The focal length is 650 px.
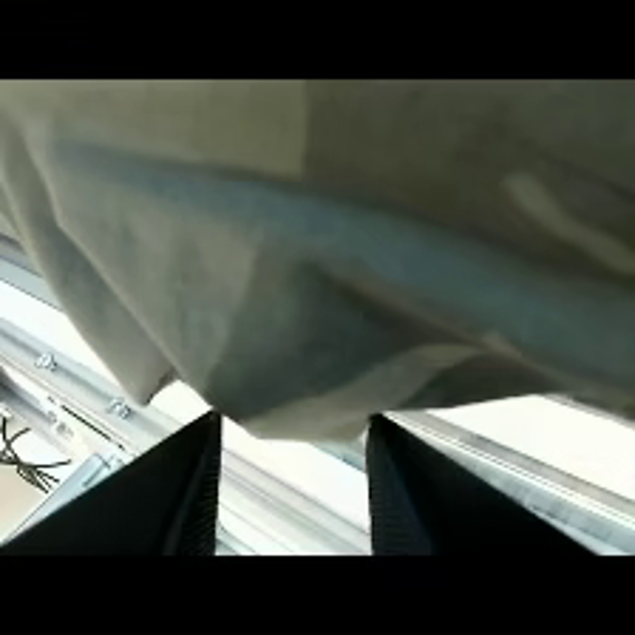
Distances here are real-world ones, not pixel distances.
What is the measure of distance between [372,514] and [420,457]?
28 millimetres

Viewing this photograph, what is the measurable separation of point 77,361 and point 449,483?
277mm

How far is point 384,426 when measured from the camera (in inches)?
5.90

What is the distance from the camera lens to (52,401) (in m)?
0.38

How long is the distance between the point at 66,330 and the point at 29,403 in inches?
9.34

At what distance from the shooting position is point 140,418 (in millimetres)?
331

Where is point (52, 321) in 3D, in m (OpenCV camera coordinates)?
(-0.119, -0.017, 0.346)

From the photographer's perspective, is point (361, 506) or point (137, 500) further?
point (361, 506)

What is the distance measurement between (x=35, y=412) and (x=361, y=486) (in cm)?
37.6

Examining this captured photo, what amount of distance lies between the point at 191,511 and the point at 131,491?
0.069 ft

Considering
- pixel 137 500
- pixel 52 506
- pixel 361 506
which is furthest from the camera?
pixel 52 506

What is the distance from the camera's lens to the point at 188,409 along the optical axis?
1.015 ft

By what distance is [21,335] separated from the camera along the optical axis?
384 mm

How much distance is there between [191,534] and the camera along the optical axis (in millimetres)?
134

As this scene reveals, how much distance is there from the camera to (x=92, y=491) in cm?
11.5

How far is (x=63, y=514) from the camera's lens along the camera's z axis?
106 millimetres

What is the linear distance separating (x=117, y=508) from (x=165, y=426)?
0.22 meters

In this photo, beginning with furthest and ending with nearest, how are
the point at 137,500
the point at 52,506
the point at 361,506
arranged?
the point at 52,506 > the point at 361,506 > the point at 137,500

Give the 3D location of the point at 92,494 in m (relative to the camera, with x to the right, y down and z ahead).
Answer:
(-0.032, 0.025, 0.114)

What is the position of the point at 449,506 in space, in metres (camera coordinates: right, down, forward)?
(0.030, 0.026, 0.111)

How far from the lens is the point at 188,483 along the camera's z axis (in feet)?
0.42
